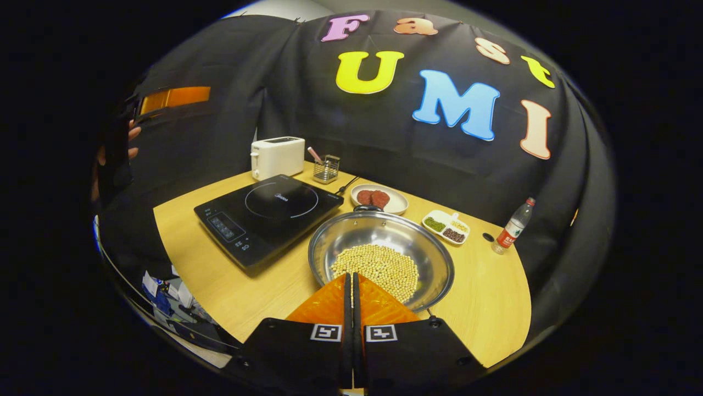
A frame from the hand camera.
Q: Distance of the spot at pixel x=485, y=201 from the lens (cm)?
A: 61.7 centimeters
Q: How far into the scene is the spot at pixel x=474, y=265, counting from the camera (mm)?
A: 371 millimeters
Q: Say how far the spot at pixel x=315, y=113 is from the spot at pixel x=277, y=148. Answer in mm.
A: 394 millimeters
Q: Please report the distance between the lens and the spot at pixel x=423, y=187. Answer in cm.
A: 73.4 centimeters
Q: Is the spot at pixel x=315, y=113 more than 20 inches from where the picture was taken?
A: Yes
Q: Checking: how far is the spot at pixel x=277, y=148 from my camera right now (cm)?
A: 55.3 centimeters
